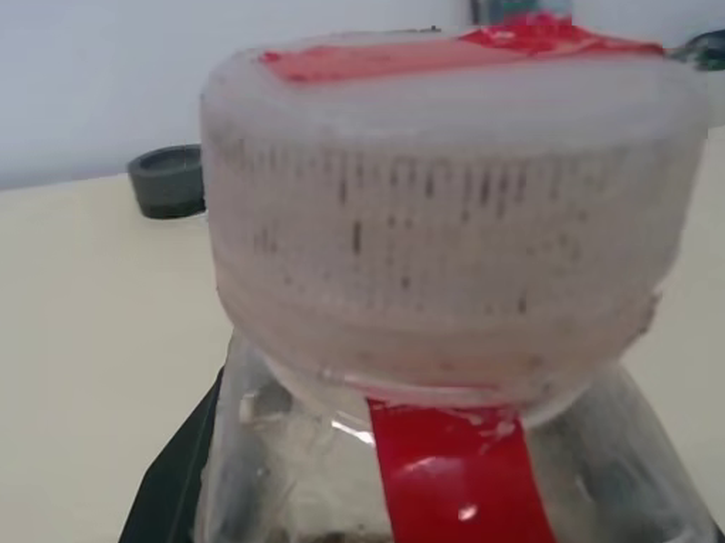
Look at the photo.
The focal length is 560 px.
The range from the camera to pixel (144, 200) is 44 centimeters.
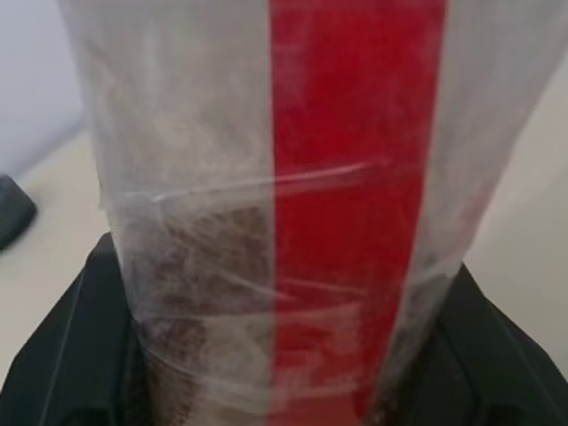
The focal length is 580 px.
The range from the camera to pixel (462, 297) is 7 centimeters.
